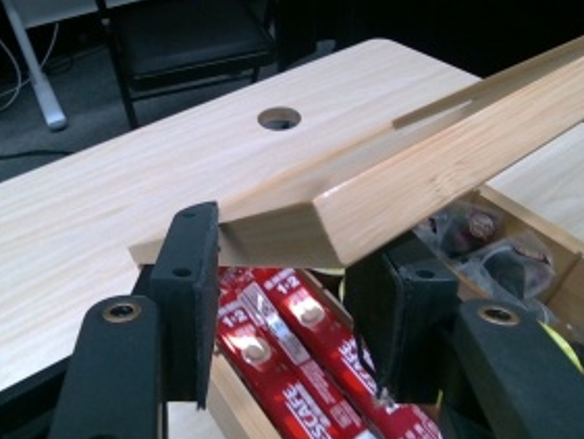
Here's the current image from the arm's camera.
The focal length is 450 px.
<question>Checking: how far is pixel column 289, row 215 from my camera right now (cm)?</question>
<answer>8.3cm</answer>
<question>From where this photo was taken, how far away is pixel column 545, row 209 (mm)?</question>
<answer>418mm</answer>
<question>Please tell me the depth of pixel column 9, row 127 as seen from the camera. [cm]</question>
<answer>163.9cm</answer>
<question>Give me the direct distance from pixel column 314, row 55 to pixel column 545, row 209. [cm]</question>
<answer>161.9cm</answer>
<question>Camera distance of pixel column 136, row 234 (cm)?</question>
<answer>38.8cm</answer>
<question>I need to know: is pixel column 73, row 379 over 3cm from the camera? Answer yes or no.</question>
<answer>yes</answer>
